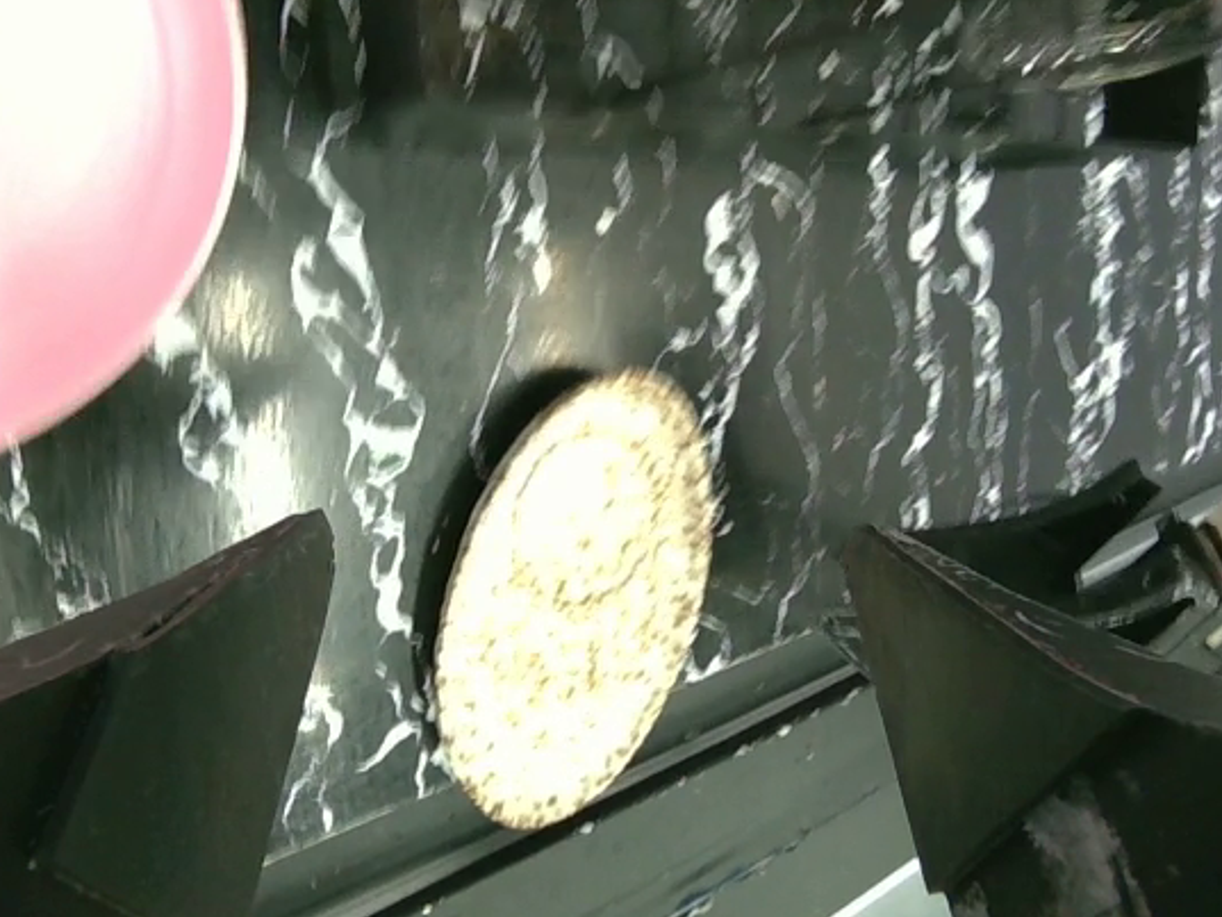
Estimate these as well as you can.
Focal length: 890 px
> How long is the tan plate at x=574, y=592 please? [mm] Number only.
173
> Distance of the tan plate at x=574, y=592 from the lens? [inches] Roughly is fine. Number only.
13
